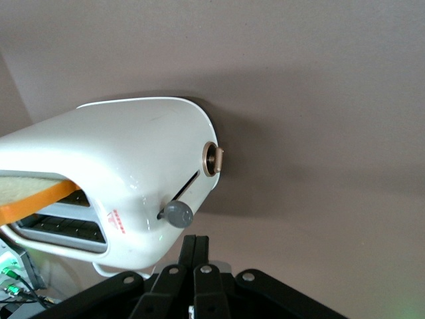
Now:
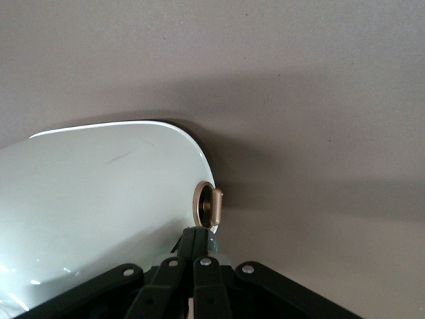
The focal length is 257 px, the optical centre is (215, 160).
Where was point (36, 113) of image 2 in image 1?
[83, 89]
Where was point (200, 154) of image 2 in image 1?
[209, 122]
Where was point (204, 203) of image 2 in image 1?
[210, 157]
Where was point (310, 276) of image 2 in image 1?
[287, 219]
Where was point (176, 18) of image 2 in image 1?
[195, 23]
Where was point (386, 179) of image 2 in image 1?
[340, 145]
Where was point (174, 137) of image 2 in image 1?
[191, 110]
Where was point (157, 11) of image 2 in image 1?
[182, 17]
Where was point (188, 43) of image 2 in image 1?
[203, 41]
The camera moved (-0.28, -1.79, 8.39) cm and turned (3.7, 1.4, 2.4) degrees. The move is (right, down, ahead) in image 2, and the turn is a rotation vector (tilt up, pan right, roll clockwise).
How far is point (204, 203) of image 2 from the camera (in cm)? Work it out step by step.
In image 1: (210, 157)
Lens distortion: small
Without the rotation = (210, 157) rotated by (-3.7, -1.4, -2.4) degrees = (204, 174)
Parallax in y = 174 − 203 = -29 px
Pixels from centre = 174 − 160 = 14 px
Depth = (focal length × move down − pixels from centre × move ahead) ÷ parallax = (257 × (-1.79) − 14 × 8.39) ÷ (-29) = (-460.03 − 117.46) ÷ (-29) = -577.49 ÷ (-29) = 19.9 cm
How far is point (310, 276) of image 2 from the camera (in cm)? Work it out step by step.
In image 1: (287, 219)
Lens distortion: small
Without the rotation = (287, 219) rotated by (-3.7, -1.4, -2.4) degrees = (284, 233)
Parallax in y = 233 − 276 = -43 px
Pixels from centre = 233 − 160 = 73 px
Depth = (focal length × move down − pixels from centre × move ahead) ÷ parallax = (257 × (-1.79) − 73 × 8.39) ÷ (-43) = (-460.03 − 612.47) ÷ (-43) = -1072.5 ÷ (-43) = 24.9 cm
